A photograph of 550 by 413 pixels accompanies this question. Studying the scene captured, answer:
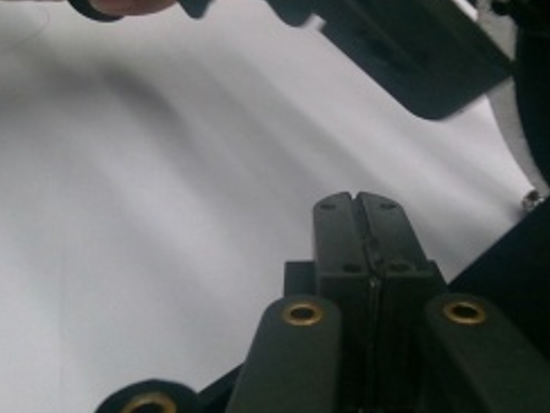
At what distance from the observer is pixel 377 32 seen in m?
0.12

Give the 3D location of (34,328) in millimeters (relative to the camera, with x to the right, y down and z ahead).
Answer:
(-68, 35, 145)

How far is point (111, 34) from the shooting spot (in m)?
0.24

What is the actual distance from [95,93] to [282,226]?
10.4 cm

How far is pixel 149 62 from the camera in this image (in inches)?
8.88

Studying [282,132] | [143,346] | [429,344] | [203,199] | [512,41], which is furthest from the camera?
[282,132]

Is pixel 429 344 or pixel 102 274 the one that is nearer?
pixel 429 344

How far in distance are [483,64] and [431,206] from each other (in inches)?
2.76

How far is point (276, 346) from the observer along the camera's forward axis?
61mm

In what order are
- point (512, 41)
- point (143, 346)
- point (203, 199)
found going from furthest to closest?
point (203, 199) → point (143, 346) → point (512, 41)

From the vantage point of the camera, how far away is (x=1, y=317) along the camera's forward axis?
147 mm

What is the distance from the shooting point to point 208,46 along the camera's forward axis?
0.23 meters

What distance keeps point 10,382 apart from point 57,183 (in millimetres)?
70

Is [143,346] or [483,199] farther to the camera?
[483,199]

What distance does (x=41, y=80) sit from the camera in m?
0.21

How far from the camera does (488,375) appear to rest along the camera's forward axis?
0.05 m

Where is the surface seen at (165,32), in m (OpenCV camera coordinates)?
(-0.052, -0.084, 0.240)

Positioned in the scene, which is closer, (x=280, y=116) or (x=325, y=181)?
(x=325, y=181)

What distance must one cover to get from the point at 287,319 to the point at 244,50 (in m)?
0.19

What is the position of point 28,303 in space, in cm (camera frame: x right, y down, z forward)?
(-7.2, 2.9, 15.0)

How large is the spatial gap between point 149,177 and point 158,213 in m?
0.02

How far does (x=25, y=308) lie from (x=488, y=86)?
142 mm

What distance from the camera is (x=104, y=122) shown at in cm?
19.9
